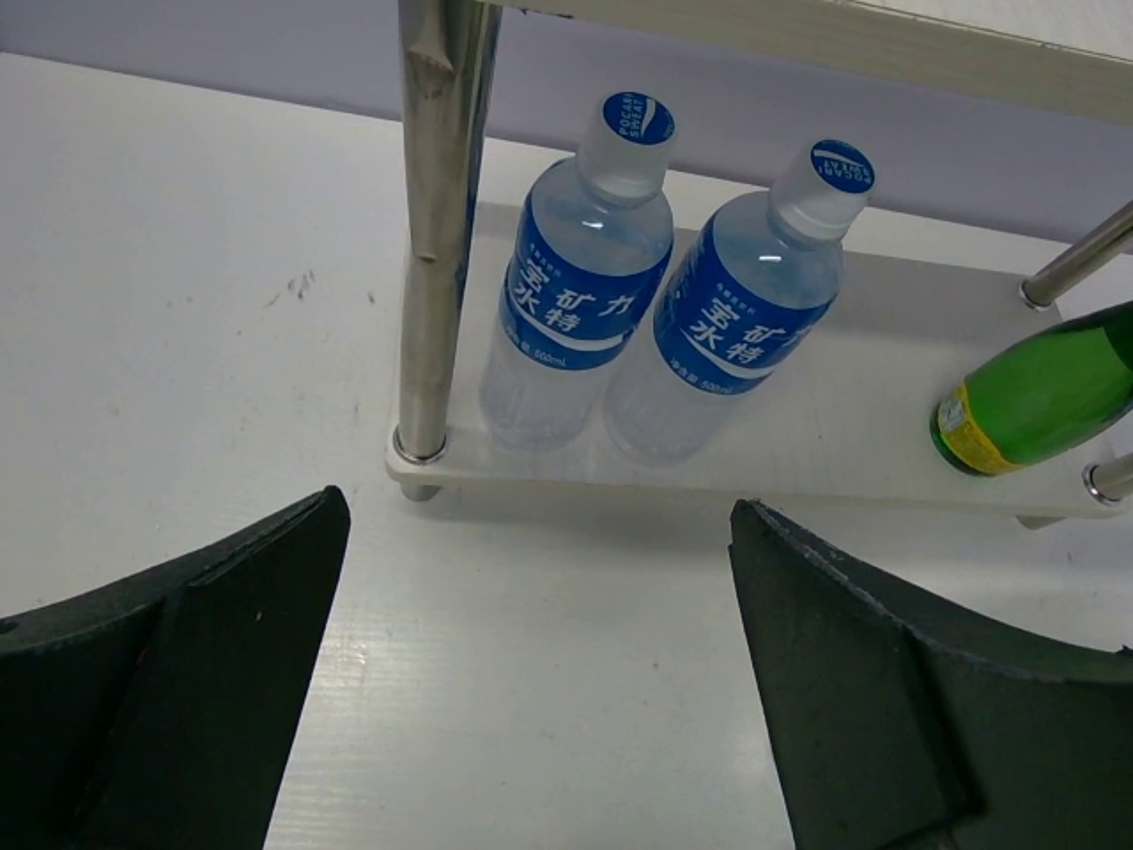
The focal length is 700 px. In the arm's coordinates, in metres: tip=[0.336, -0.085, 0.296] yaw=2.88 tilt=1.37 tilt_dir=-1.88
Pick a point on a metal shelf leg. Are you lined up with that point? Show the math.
Metal shelf leg: at (447, 34)
Spot straight below the gripper: (443, 685)
Offset right in the picture ≈ -0.031 m
Offset up in the picture ≈ 0.100 m
Picture right, in the arm's axes = (cos(yaw), sin(yaw)) = (cos(2.88), sin(2.88)) = (-0.966, 0.259)
Picture up, in the arm's axes = (-sin(yaw), cos(yaw)) = (-0.259, -0.966)
Move = offset right × picture right + offset up × picture up = -0.031 × (-0.966, 0.259) + 0.100 × (-0.259, -0.966) = (0.004, -0.105) m
New position = tip + move = (0.336, -0.085) + (0.004, -0.105) = (0.340, -0.190) m
Length of the move = √(0.004² + (-0.105)²) = 0.105 m
Lined up (within 0.02 m)? 0.105 ≥ 0.02, so no
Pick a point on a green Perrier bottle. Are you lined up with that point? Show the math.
Green Perrier bottle: at (1048, 394)
Spot straight below the gripper: (443, 685)
Offset right in the picture ≈ 0.304 m
Offset up in the picture ≈ 0.143 m
Picture right, in the arm's axes = (cos(yaw), sin(yaw)) = (cos(2.88), sin(2.88)) = (-0.966, 0.259)
Picture up, in the arm's axes = (-sin(yaw), cos(yaw)) = (-0.259, -0.966)
Move = offset right × picture right + offset up × picture up = 0.304 × (-0.966, 0.259) + 0.143 × (-0.259, -0.966) = (-0.331, -0.059) m
New position = tip + move = (0.336, -0.085) + (-0.331, -0.059) = (0.005, -0.144) m
Length of the move = √((-0.331)² + (-0.059)²) = 0.336 m
Lined up (within 0.02 m)? 0.336 ≥ 0.02, so no
